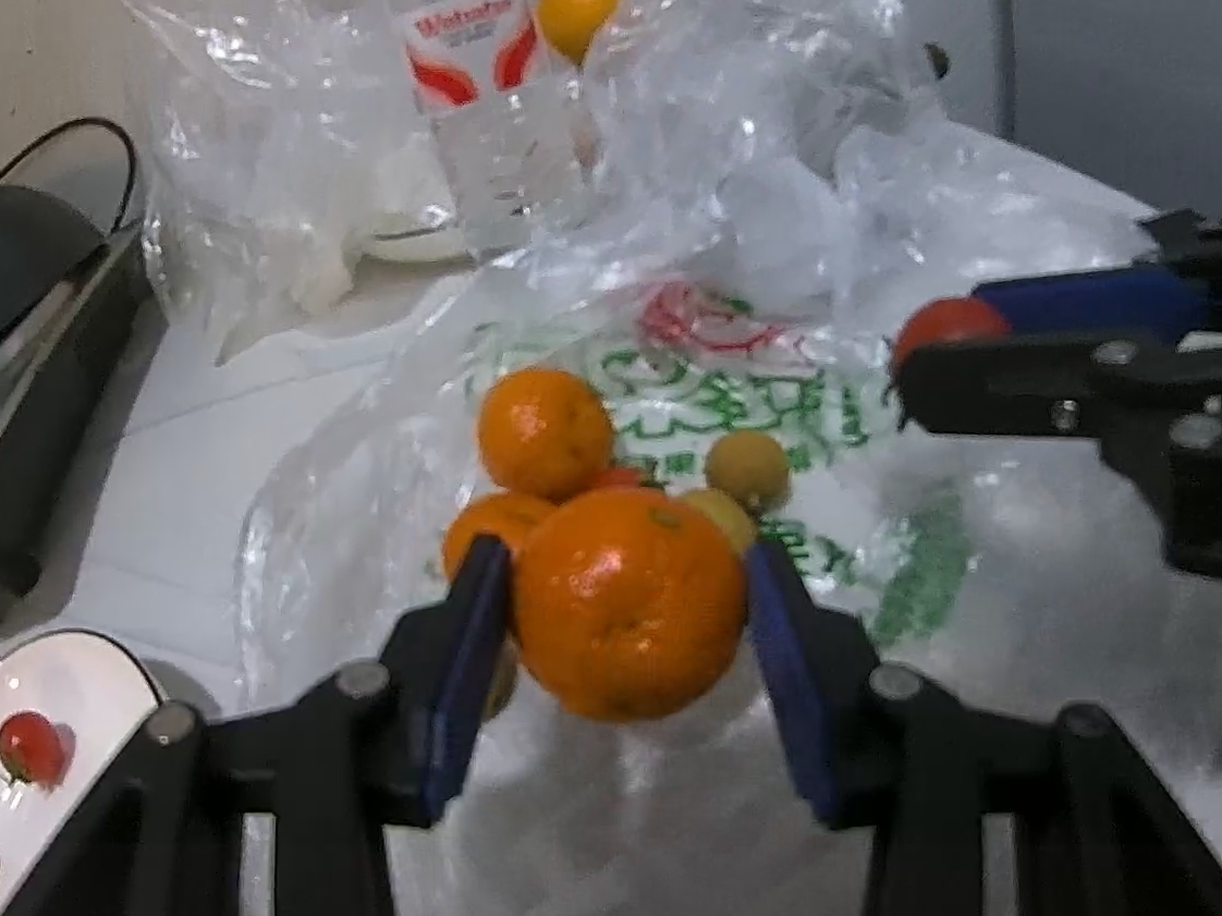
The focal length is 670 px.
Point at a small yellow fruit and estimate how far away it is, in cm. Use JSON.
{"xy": [746, 464], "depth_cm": 18.9}
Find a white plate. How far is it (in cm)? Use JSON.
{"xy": [98, 705], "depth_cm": 15.9}
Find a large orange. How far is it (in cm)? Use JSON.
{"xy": [631, 591], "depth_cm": 10.4}
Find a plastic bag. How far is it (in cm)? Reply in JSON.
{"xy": [292, 155], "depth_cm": 26.5}
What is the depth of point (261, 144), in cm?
25.9
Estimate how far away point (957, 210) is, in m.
0.23
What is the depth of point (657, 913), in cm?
11.3
